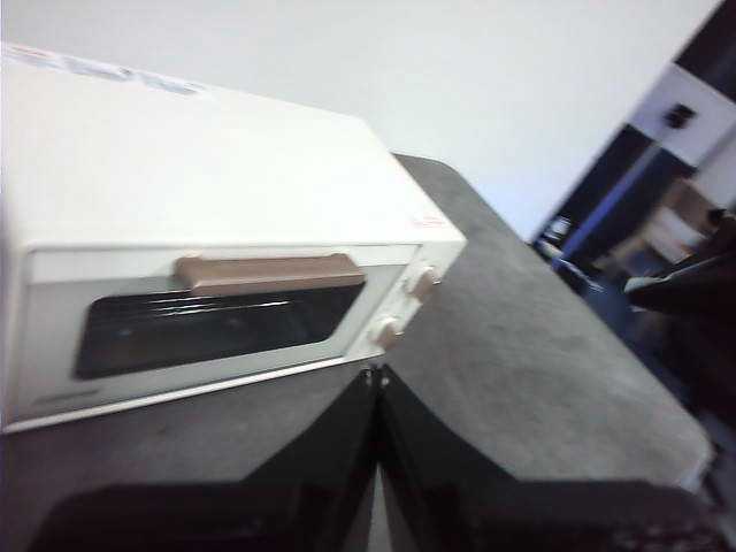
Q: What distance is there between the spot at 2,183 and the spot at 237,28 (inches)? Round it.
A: Approx. 22 in.
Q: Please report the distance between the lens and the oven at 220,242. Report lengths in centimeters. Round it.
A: Approx. 32 cm.
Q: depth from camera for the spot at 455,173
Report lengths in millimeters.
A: Approx. 1196 mm.
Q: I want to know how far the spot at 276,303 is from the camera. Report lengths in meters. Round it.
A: Approx. 0.41 m.
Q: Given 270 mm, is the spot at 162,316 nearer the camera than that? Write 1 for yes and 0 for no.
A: 0
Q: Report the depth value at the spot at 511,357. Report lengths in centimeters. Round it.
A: Approx. 76 cm.
